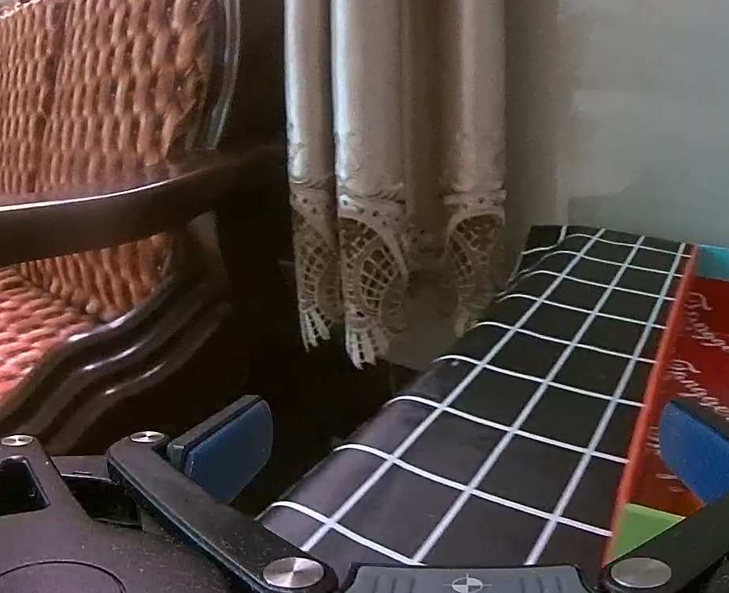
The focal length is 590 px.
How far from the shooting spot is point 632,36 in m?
0.456

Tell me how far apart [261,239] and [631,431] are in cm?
44.8

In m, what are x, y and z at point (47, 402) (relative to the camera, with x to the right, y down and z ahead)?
(-0.308, 0.103, 0.506)

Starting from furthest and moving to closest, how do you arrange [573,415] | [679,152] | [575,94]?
1. [575,94]
2. [679,152]
3. [573,415]

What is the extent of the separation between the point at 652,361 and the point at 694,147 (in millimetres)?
262

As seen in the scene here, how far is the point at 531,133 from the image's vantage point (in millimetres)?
551

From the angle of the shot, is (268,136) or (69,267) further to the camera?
(69,267)

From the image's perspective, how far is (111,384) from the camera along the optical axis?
551 millimetres

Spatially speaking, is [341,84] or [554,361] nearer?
[554,361]

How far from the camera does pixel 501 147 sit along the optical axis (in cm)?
53.7

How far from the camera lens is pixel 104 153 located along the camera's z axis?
0.709 metres

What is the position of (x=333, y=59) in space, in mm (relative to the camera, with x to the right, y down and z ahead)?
(-31, -199, 476)

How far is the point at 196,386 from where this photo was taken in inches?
24.27

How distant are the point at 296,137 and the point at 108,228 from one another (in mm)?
186

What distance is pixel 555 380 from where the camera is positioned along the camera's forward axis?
29.8cm

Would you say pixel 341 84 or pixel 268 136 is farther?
pixel 268 136

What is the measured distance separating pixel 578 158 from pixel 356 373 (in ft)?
1.011

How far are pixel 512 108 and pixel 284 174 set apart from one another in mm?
242

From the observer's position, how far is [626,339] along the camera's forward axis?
32.7 centimetres

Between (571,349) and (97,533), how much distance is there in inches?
11.76

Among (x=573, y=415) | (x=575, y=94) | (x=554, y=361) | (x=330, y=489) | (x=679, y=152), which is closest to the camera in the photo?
(x=330, y=489)

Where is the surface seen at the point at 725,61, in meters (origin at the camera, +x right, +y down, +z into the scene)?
(0.304, -0.202, 0.411)

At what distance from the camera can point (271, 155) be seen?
58.9 cm
